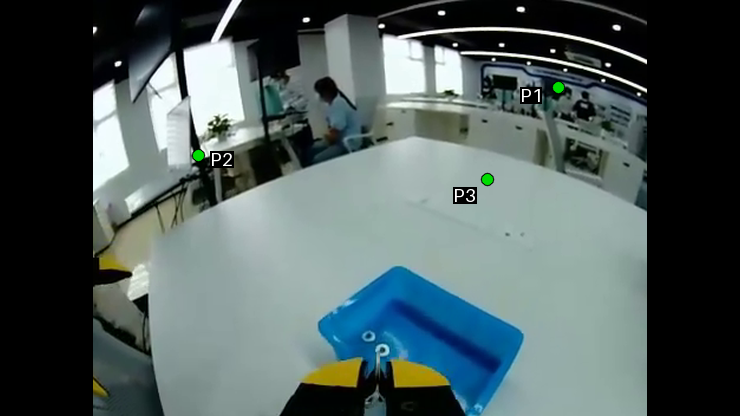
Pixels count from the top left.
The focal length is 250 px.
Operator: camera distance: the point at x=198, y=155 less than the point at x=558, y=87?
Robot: yes
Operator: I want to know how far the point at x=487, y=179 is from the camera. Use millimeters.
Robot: 652
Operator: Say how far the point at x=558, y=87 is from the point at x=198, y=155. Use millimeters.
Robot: 5379
